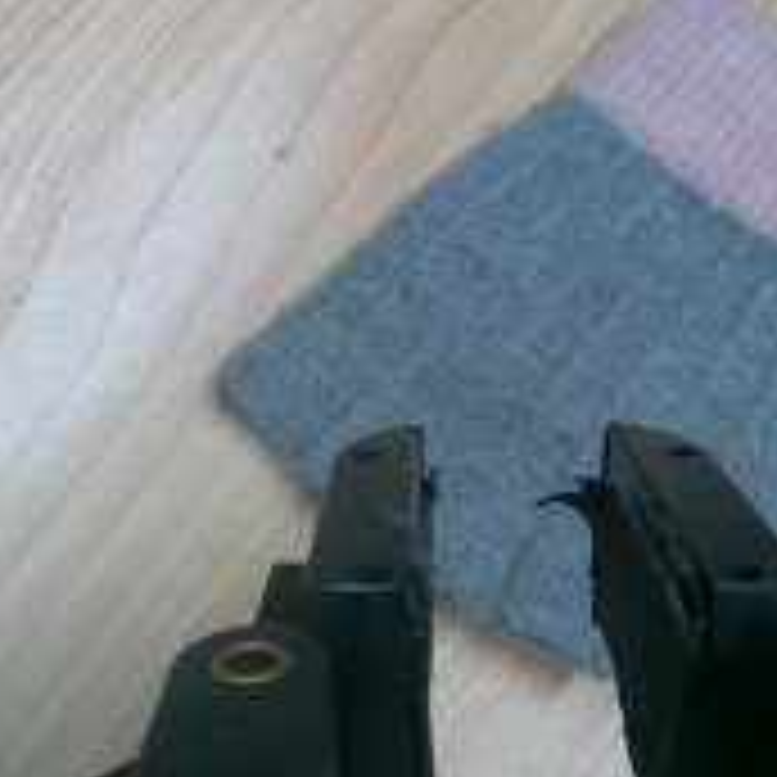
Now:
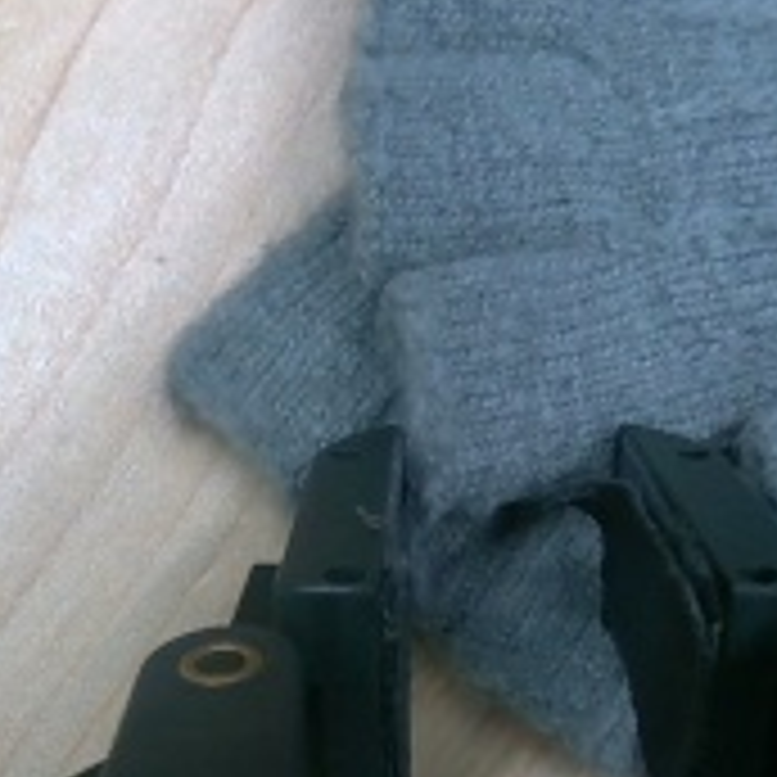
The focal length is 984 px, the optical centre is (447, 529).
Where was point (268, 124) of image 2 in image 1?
[286, 243]
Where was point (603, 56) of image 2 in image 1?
[493, 216]
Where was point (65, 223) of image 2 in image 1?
[158, 295]
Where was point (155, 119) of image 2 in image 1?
[216, 236]
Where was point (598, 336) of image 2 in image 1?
[484, 378]
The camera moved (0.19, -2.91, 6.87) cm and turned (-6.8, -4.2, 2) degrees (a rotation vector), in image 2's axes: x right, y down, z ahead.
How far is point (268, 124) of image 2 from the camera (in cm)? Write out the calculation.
Same point in image 1: (286, 243)
Lens distortion: small
Without the rotation = (286, 243) rotated by (6.8, 4.2, -2) degrees = (342, 120)
Disparity in x = 342 - 268 = 74 px
Pixels from centre = 342 - 447 = -105 px
Depth = (focal length * move right - pixels from centre * move ahead) / disparity = (984 * 0.19 - (-105) * 6.87) / 74 = (186.96 - (-721.35)) / 74 = 908.31 / 74 = 12.3 cm
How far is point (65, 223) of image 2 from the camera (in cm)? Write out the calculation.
Same point in image 1: (158, 295)
Lens distortion: small
Without the rotation = (158, 295) rotated by (6.8, 4.2, -2) degrees = (216, 183)
Disparity in x = 216 - 65 = 151 px
Pixels from centre = 216 - 447 = -231 px
Depth = (focal length * move right - pixels from centre * move ahead) / disparity = (984 * 0.19 - (-231) * 6.87) / 151 = (186.96 - (-1586.97)) / 151 = 1773.93 / 151 = 11.7 cm
